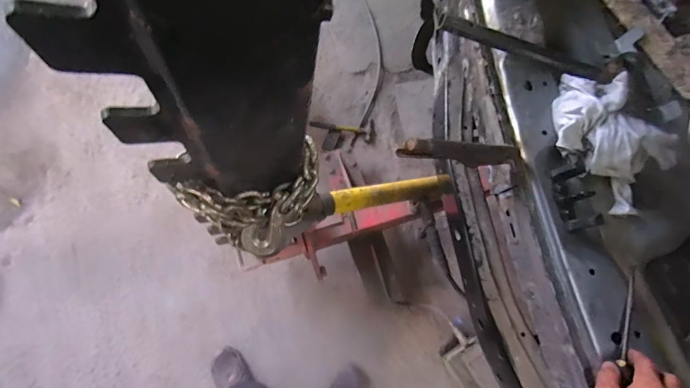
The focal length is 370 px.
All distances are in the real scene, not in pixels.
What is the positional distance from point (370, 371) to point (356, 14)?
4.780 ft

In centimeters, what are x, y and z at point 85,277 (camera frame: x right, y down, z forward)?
(-90.3, 28.9, 130.1)

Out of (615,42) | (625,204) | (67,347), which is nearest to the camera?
(625,204)

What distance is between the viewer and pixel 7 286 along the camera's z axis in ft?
4.195

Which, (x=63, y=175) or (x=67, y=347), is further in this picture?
(x=63, y=175)

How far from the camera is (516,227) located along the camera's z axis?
57.5 cm

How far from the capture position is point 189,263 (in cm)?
131.7

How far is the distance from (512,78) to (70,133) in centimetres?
159.0

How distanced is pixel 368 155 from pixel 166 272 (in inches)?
33.20

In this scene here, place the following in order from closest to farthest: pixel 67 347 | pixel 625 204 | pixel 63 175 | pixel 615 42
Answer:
pixel 625 204 → pixel 615 42 → pixel 67 347 → pixel 63 175

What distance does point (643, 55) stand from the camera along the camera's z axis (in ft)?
2.259

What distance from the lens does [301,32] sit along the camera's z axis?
0.896 feet

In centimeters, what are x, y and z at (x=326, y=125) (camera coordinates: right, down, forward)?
(-7.0, -26.6, 145.0)

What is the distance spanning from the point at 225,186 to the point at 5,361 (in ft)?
4.243

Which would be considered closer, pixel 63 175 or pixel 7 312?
pixel 7 312

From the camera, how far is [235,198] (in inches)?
20.84

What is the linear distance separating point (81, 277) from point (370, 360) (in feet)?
3.397

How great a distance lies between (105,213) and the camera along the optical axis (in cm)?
138.2

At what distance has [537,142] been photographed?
1.896 ft

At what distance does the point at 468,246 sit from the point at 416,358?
0.757 metres

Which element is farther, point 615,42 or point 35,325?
point 35,325

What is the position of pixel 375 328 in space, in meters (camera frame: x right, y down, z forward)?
(0.102, 0.455, 1.268)

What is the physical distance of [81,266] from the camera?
1.316 m
